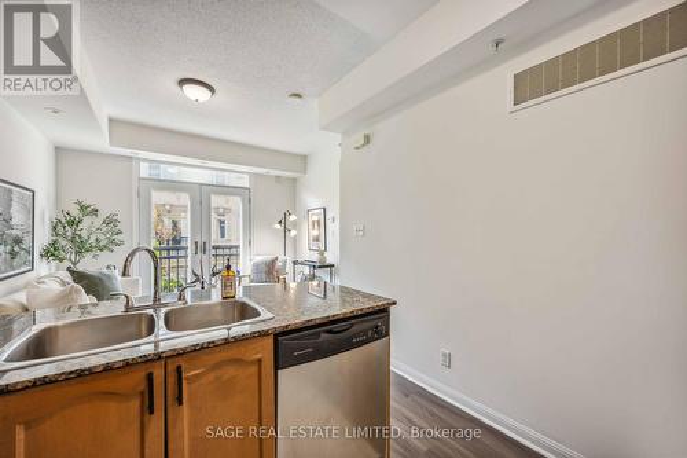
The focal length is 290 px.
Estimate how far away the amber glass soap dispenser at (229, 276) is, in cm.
162.6
